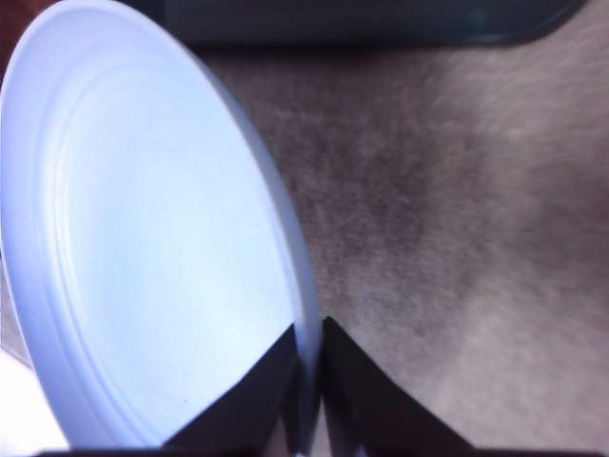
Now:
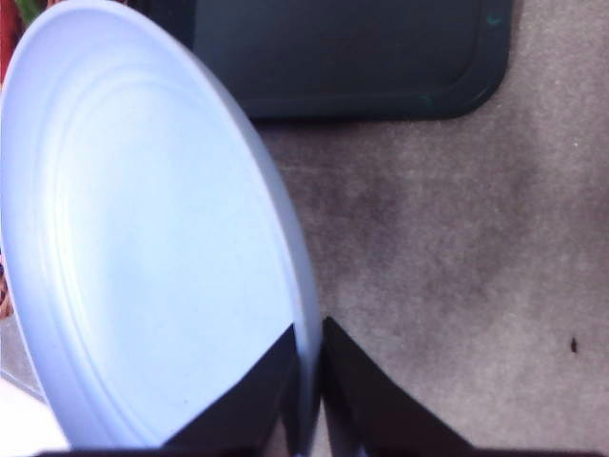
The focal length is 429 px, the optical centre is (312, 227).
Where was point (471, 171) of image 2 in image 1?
[535, 126]
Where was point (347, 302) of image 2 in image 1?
[358, 289]
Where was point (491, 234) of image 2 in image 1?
[558, 216]
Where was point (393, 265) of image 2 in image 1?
[418, 247]
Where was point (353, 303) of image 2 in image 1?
[365, 290]
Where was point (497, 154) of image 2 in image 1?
[576, 103]
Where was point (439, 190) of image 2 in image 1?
[487, 152]
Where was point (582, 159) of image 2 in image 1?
out of view
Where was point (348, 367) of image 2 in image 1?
on the gripper
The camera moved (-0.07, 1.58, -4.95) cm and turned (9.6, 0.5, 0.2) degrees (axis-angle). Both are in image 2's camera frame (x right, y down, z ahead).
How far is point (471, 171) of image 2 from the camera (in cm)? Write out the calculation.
In image 1: (535, 126)
Lens distortion: small
With the camera's turn undone = (535, 126) rotated by (-9.6, -0.5, -0.2) degrees = (525, 199)
Shift in x = 525 - 471 = 54 px
Pixels from centre = 525 - 312 = 213 px
Depth = (focal length * move right - pixels from centre * move ahead) / shift = (429 * (-0.07) - 213 * (-4.95)) / 54 = (-30.03 - (-1054.35)) / 54 = 1024.32 / 54 = 19.0 cm
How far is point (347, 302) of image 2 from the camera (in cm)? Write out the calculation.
In image 1: (358, 289)
Lens distortion: small
With the camera's turn undone = (358, 289) rotated by (-9.6, -0.5, -0.2) degrees = (356, 365)
Shift in y = 365 - 302 = 63 px
Pixels from centre = 365 - 227 = 138 px
Depth = (focal length * move down - pixels from centre * move ahead) / shift = (429 * 1.58 - 138 * (-4.95)) / 63 = (677.82 - (-683.1)) / 63 = 1360.92 / 63 = 21.6 cm
